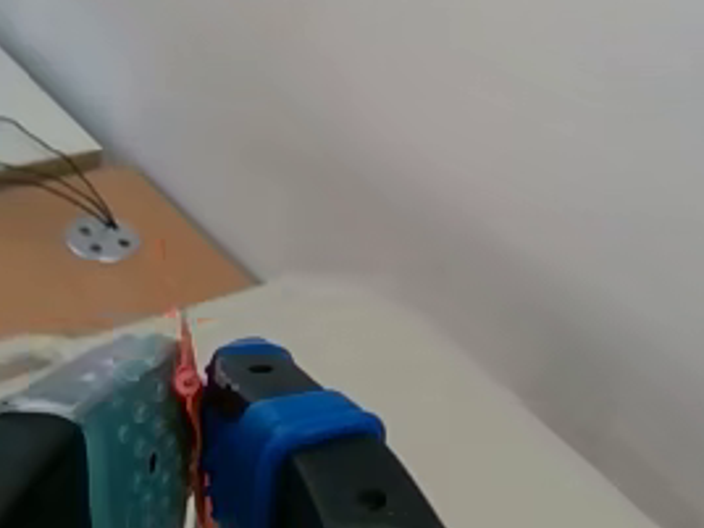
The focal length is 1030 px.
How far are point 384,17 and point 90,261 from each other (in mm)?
385

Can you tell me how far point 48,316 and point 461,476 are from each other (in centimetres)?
51.0

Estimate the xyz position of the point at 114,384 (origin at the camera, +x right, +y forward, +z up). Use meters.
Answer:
(-0.026, 0.110, -0.013)

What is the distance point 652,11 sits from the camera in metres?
0.63

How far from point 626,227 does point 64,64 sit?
2.521 feet

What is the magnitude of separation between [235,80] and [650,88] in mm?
437

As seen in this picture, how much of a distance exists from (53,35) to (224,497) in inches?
46.93

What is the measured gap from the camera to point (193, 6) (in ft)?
3.24

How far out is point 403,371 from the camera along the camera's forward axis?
604mm

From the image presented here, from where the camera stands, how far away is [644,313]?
689 mm

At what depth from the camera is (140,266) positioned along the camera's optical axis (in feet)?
3.30

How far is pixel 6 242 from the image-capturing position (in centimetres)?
99.1

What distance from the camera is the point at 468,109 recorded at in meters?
0.76

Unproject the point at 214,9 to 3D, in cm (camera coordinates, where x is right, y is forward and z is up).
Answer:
(-12.8, 96.4, 23.3)

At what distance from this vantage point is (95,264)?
1.00 metres

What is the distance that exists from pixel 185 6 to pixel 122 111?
191mm

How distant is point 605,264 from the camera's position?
0.70 metres

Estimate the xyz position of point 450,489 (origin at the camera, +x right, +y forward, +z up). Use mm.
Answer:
(51, 532, -118)
